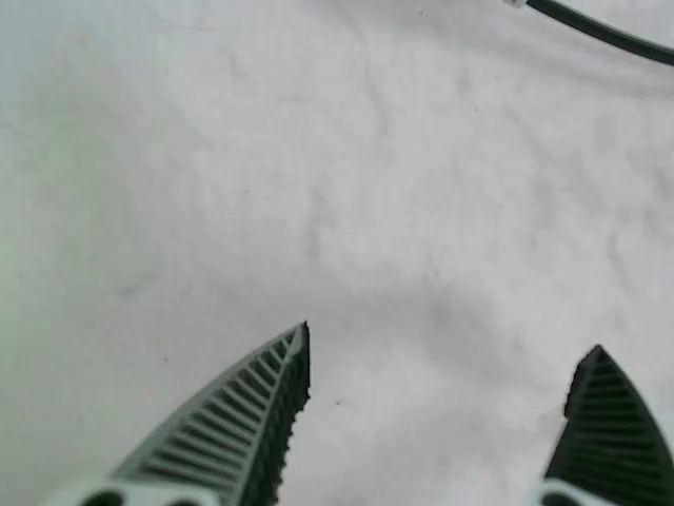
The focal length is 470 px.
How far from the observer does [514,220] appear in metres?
0.148

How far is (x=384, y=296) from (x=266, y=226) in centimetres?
4.6

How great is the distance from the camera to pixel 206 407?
0.305 feet

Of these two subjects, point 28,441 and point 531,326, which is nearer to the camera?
point 531,326

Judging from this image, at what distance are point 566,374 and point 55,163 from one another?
18.5cm

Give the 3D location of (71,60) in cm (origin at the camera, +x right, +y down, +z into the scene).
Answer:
(-9.4, -6.9, 16.9)

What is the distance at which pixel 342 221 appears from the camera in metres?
0.155

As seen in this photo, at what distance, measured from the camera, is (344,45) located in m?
0.155

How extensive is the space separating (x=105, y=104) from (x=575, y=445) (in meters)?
0.172

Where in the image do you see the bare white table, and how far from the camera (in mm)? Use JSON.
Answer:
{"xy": [316, 158], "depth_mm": 156}

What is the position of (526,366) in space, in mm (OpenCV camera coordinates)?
(58, 34, 147)

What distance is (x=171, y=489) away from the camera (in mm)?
75

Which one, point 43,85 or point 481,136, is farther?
point 43,85

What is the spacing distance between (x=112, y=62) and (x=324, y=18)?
76mm

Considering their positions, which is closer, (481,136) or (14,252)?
(481,136)

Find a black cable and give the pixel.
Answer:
(605,30)

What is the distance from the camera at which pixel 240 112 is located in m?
0.160

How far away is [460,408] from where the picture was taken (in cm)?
15.0

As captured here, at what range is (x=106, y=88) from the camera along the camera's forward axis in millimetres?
167
